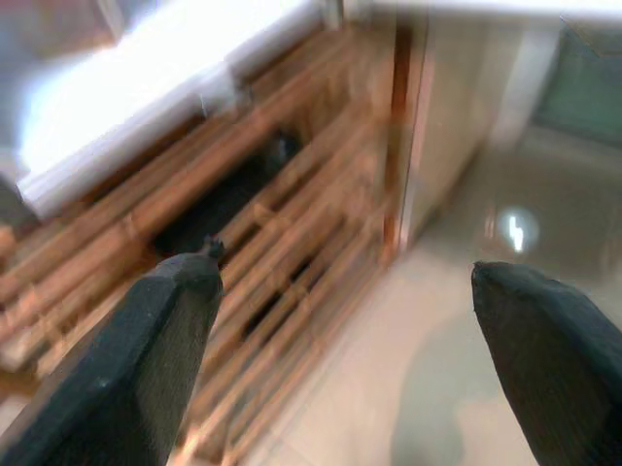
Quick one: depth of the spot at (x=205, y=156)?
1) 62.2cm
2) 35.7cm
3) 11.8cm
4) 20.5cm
2)

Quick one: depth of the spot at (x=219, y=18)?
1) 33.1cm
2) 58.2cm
1)

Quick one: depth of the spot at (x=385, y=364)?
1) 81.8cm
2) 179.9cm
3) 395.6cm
1)

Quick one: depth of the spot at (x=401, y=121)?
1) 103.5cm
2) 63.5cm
2)

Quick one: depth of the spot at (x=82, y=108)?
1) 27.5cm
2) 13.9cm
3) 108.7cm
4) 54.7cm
1)

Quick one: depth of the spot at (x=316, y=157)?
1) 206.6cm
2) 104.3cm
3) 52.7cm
3)

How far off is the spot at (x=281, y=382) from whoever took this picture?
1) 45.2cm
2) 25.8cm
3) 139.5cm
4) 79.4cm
4)

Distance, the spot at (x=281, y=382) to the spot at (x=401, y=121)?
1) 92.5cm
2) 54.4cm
2)

